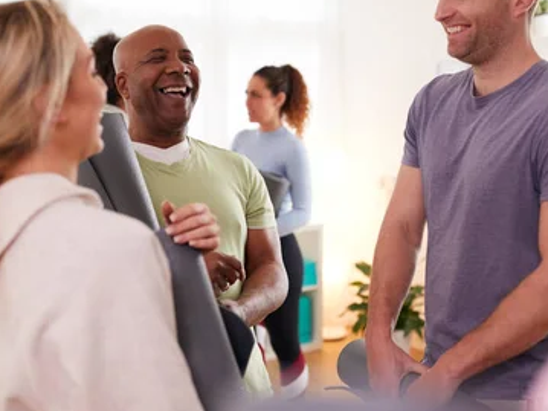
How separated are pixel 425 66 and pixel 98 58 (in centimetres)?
271

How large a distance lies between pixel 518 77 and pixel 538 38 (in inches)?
98.2

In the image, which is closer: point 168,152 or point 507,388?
point 507,388

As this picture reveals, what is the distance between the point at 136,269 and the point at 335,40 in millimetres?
4610

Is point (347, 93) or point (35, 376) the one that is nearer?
point (35, 376)

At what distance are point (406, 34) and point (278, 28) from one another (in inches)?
32.7

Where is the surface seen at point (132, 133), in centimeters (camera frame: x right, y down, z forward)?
(-31, -16, 174)

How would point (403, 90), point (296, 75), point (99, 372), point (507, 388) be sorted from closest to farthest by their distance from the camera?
1. point (99, 372)
2. point (507, 388)
3. point (296, 75)
4. point (403, 90)

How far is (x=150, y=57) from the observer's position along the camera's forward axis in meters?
1.65

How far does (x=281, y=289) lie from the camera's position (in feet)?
5.44

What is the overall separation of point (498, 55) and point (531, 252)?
0.39m

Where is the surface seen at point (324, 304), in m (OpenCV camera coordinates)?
(0.33, 0.66, 5.16)

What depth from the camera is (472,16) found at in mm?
1489

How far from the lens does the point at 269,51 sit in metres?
4.94

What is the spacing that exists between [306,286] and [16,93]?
393 cm

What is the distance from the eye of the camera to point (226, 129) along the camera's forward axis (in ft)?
15.8

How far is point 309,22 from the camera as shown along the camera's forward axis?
200 inches

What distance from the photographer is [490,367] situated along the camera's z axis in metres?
1.40

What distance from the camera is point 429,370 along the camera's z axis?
1391 millimetres

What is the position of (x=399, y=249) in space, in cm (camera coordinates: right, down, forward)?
(27, 9, 165)

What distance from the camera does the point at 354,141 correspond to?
524 cm

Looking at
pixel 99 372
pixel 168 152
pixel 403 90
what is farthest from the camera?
pixel 403 90

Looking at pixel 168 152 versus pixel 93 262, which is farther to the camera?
pixel 168 152
